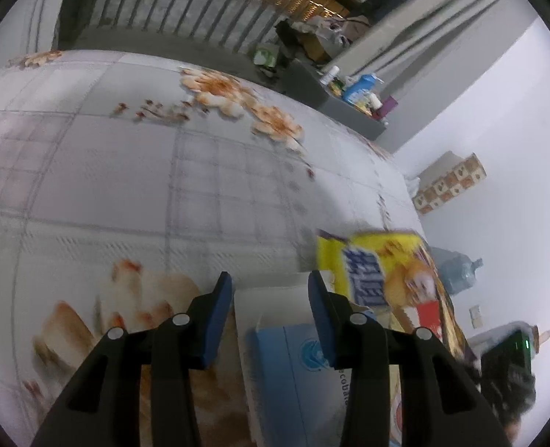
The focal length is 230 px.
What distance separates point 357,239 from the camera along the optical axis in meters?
0.207

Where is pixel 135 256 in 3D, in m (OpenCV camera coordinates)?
(-0.075, 0.018, 0.104)

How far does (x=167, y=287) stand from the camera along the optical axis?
4.19 inches

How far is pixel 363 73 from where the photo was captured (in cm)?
104.7

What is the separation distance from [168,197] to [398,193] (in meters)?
0.371

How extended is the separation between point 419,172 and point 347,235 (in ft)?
5.497

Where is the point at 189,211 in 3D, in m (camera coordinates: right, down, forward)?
(-0.054, -0.008, 0.136)

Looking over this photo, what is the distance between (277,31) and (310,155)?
1610 millimetres

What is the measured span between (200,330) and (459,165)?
1690 mm

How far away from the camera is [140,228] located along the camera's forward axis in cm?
11.2

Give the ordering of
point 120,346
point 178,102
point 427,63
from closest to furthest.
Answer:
point 120,346 < point 178,102 < point 427,63

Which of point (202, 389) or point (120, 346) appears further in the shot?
point (202, 389)

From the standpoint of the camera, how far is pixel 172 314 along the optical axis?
10.1 cm

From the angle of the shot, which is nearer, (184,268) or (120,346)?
(120,346)

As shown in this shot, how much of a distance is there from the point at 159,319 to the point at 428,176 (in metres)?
1.843

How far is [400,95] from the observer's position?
1.089 meters

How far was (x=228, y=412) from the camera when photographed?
3.44 inches

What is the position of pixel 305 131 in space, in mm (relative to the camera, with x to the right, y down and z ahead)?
(39, -115, 267)

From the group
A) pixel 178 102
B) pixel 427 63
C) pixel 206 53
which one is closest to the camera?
pixel 178 102

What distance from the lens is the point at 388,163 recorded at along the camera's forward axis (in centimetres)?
40.0

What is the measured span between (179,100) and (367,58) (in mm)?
1268

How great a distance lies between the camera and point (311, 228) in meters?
0.189

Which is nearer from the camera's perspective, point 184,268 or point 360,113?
point 184,268
